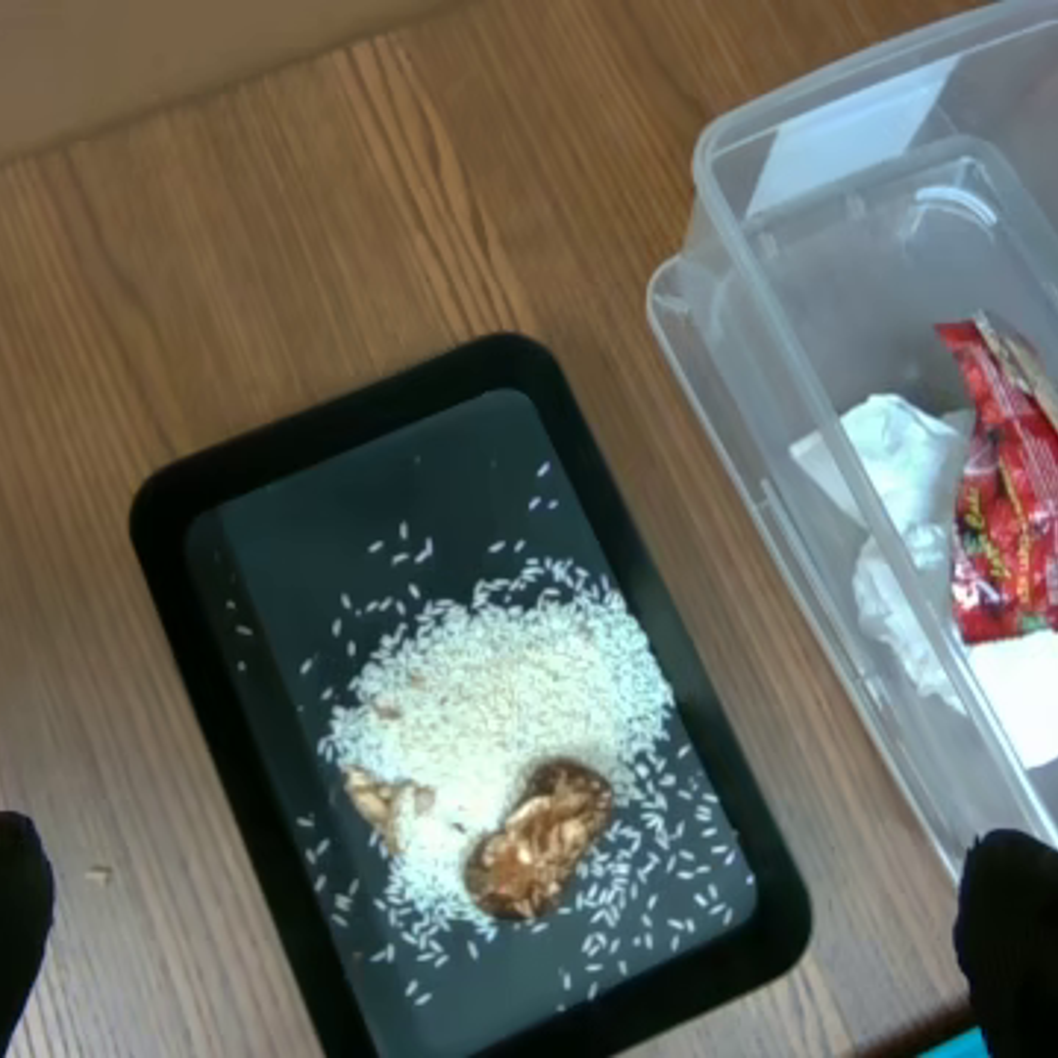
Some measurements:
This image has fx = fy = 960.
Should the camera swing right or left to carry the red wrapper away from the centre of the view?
left
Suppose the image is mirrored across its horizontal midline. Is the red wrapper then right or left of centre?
right
